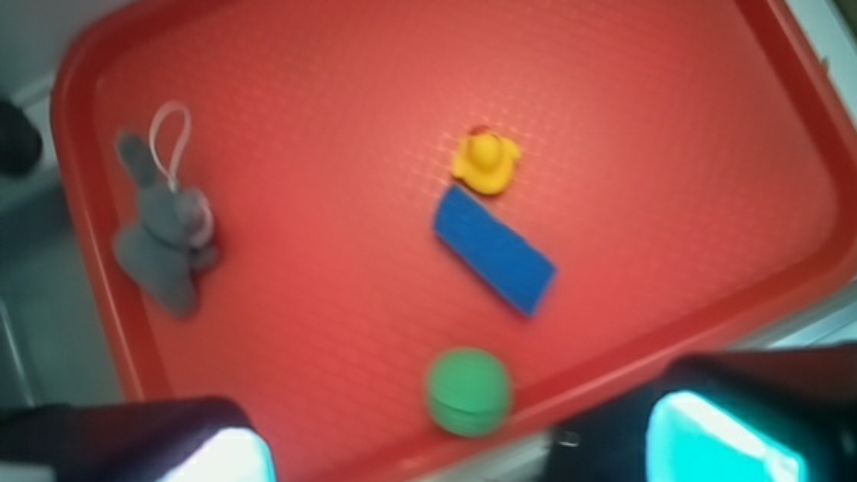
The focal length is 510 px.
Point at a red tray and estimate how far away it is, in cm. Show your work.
Pixel: (696, 194)
Edges: (101, 315), (791, 19)
Apparent span = √((791 − 101)² + (315 − 19)²) = 751 px
True span ≈ 41.0 cm
Distance = focal length × true span / apparent span = 510 × 41.0 / 751 = 27.8 cm
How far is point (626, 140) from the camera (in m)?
0.28
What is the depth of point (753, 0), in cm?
27.7
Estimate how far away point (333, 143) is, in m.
0.28
